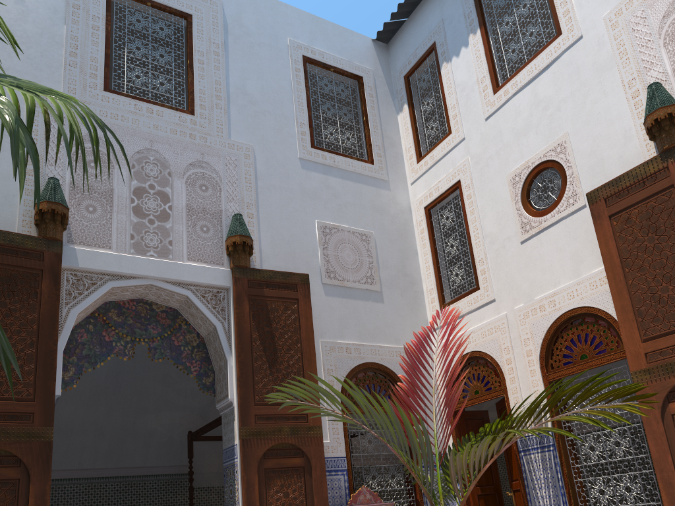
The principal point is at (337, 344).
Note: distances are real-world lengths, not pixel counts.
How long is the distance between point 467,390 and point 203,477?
312cm

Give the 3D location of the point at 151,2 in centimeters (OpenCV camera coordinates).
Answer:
(-144, -264, 446)

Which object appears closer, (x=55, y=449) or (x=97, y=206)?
(x=97, y=206)

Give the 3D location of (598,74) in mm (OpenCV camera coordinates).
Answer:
(1650, -1710, 3654)

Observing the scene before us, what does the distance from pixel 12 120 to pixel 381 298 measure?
122 inches

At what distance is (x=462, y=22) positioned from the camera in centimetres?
483

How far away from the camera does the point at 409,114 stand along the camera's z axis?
212 inches

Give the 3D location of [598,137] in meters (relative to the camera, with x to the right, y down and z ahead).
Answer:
(1.64, -1.30, 3.62)

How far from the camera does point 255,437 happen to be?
3.72 metres

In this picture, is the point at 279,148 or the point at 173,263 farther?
the point at 279,148

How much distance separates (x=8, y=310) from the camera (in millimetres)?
3201

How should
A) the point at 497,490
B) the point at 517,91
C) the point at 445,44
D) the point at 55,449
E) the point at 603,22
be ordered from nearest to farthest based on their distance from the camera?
the point at 603,22, the point at 517,91, the point at 497,490, the point at 445,44, the point at 55,449

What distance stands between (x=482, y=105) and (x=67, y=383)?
12.0 ft

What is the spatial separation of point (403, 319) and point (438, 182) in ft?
4.01

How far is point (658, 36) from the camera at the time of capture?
3.32 metres

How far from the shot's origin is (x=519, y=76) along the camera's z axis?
4218 mm

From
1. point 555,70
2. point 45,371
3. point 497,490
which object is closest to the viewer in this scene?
point 45,371

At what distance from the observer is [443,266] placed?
499 cm

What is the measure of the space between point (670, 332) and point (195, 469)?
4698mm

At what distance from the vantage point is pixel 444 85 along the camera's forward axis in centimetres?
496

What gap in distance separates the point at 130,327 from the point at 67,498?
266 cm

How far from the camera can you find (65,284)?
3.50m
